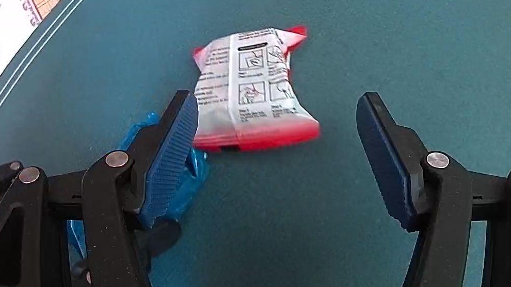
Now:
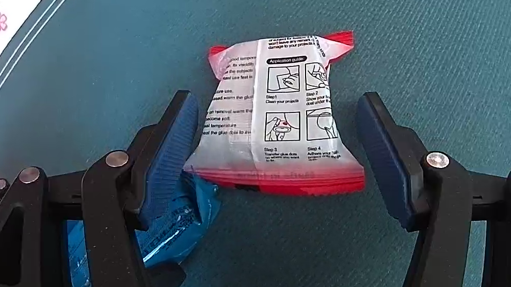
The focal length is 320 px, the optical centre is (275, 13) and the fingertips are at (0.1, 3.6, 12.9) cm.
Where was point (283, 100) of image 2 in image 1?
[251, 74]
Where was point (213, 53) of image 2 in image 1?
[197, 52]
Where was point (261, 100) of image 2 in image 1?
[235, 76]
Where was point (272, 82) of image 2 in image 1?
[242, 63]
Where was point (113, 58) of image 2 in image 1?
[110, 64]
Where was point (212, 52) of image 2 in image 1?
[196, 51]
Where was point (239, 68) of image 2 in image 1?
[217, 56]
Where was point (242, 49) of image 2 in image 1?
[219, 42]
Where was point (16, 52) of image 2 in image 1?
[16, 72]
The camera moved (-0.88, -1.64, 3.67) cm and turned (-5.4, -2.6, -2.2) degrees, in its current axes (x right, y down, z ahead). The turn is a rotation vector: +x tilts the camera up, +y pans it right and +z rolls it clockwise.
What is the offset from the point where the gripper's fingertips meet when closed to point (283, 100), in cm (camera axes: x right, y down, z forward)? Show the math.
Match in image 1: (251, 74)
Lens distortion: small
Without the rotation = (251, 74) rotated by (5.4, 2.6, 2.2) degrees = (264, 42)
Disparity in y = 42 − 100 = -58 px
Pixels from centre = 42 − 13 = 29 px
Depth = (focal length × move down − pixels from centre × move ahead) ÷ disparity = (320 × (-1.64) − 29 × 3.67) ÷ (-58) = (-524.8 − 106.43) ÷ (-58) = -631.23 ÷ (-58) = 10.9 cm
Right of the camera = (x − centre x) × depth ÷ focal length = (283 − 275) × 10.9 ÷ 320 = 0.3 cm
Down from the camera = (y − centre y) × depth ÷ focal length = (100 − 13) × 10.9 ÷ 320 = 3.0 cm
Offset = (right, down, depth) − fingertips = (0.3, 3.0, 10.9) − (0.1, 3.6, 12.9) = (0.2, -0.6, -2.0) cm
If I closed now, would that point be between the fingertips? maybe
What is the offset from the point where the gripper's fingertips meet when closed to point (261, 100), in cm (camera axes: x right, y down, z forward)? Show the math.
Match in image 1: (235, 76)
Lens distortion: small
Without the rotation = (235, 76) rotated by (5.4, 2.6, 2.2) degrees = (248, 44)
Disparity in y = 44 − 100 = -56 px
Pixels from centre = 44 − 13 = 31 px
Depth = (focal length × move down − pixels from centre × move ahead) ÷ disparity = (320 × (-1.64) − 31 × 3.67) ÷ (-56) = (-524.8 − 113.77) ÷ (-56) = -638.57 ÷ (-56) = 11.4 cm
Right of the camera = (x − centre x) × depth ÷ focal length = (261 − 275) × 11.4 ÷ 320 = -0.5 cm
Down from the camera = (y − centre y) × depth ÷ focal length = (100 − 13) × 11.4 ÷ 320 = 3.1 cm
Offset = (right, down, depth) − fingertips = (-0.5, 3.1, 11.4) − (0.1, 3.6, 12.9) = (-0.6, -0.5, -1.5) cm
If I closed now, would that point be between the fingertips? yes
